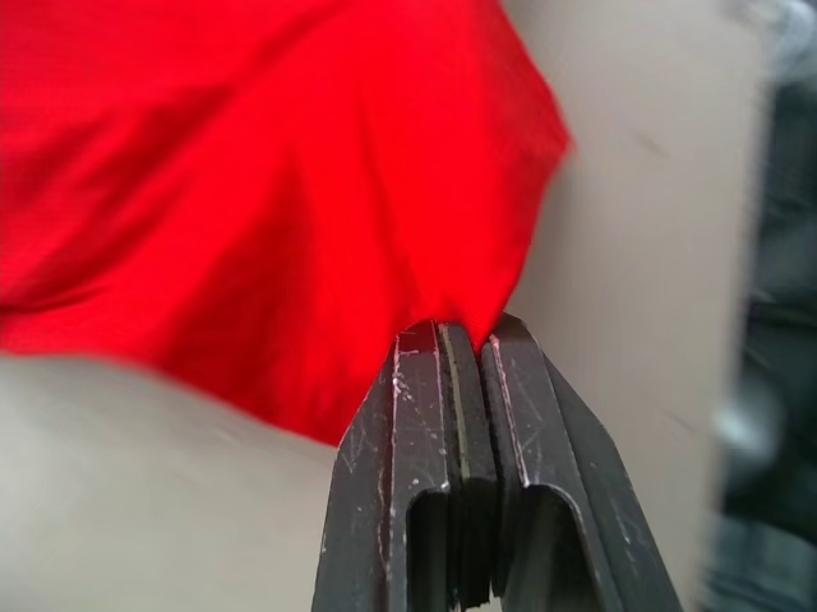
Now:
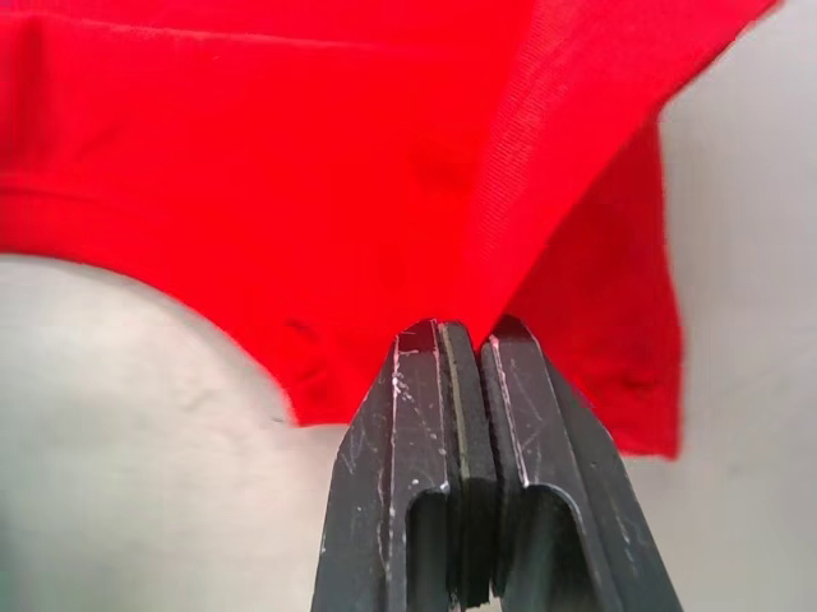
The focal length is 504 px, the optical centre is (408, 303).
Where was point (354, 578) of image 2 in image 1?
on the gripper
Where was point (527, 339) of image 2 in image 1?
on the gripper
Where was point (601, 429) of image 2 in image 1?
on the gripper
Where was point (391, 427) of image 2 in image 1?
on the gripper
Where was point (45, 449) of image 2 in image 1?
out of view
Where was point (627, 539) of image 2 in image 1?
on the gripper
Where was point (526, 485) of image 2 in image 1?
on the gripper
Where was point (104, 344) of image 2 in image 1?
out of view
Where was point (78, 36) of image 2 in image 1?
out of view
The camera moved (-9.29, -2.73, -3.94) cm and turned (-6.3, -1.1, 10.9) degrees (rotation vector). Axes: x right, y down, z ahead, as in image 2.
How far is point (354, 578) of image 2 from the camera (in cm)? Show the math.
In image 1: it moves with the camera, so can't triangulate
Estimated depth ~ 5.1 cm
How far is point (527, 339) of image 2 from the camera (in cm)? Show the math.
In image 1: it moves with the camera, so can't triangulate
Estimated depth ~ 7.2 cm
